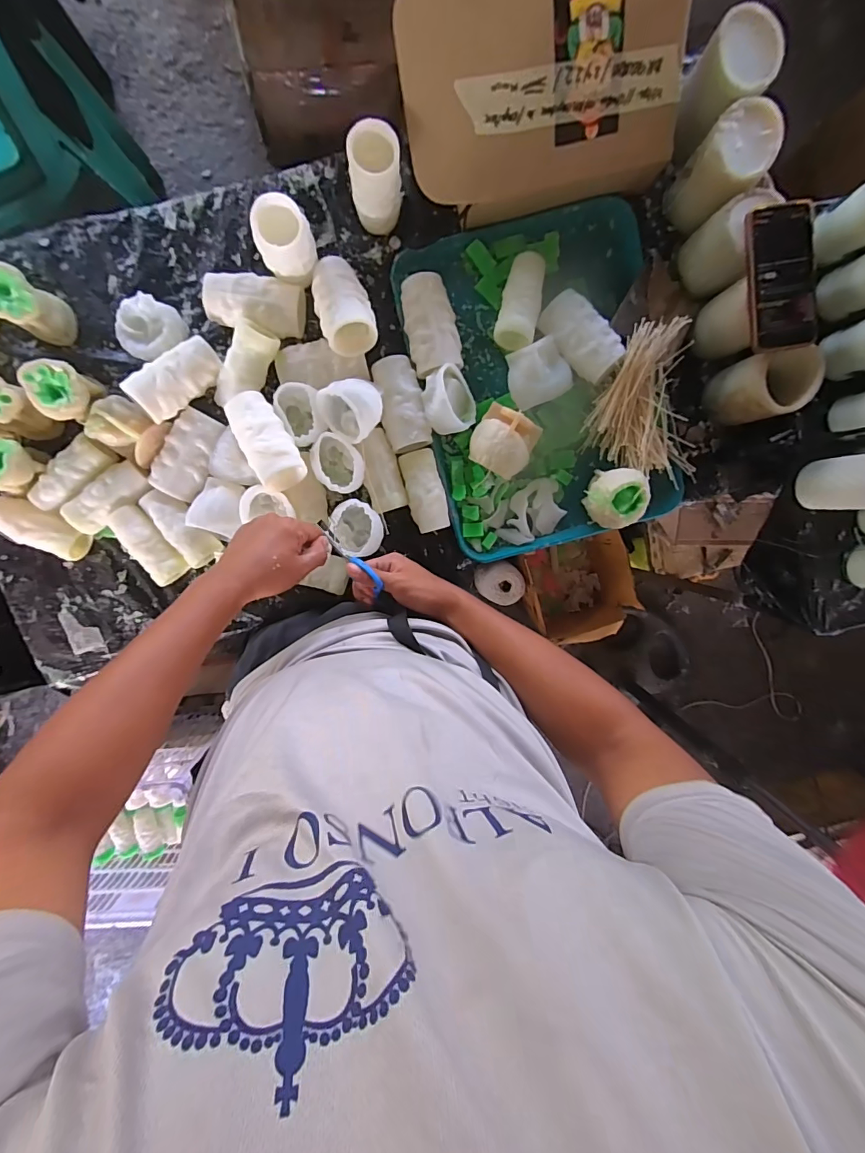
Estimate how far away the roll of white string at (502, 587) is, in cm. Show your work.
Edge pixels: (474, 584), (525, 584)
Actual size across the line of sight ≈ 14.8 cm
Apparent size = 525 − 474 = 51 px
Focal length ≈ 450 px
Distance = focal length × actual size / apparent size = 450 × 14.8 / 51 = 130.6 cm
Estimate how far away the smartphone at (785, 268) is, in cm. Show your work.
Edge pixels: (778, 204), (784, 348)
Actual size across the line of sight ≈ 17.1 cm
Apparent size = √((784 − 778)² + (348 − 204)²) = 144 px
Distance = focal length × actual size / apparent size = 450 × 17.1 / 144 = 53.4 cm
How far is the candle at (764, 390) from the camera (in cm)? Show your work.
Edge pixels: (703, 400), (824, 372)
Actual size across the line of sight ≈ 17.0 cm
Apparent size = √((824 − 703)² + (400 − 372)²) = 124 px
Distance = focal length × actual size / apparent size = 450 × 17.0 / 124 = 61.7 cm
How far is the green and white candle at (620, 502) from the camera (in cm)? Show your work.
Edge pixels: (582, 499), (650, 499)
Actual size across the line of sight ≈ 9.4 cm
Apparent size = 650 − 582 = 68 px
Distance = focal length × actual size / apparent size = 450 × 9.4 / 68 = 62.2 cm
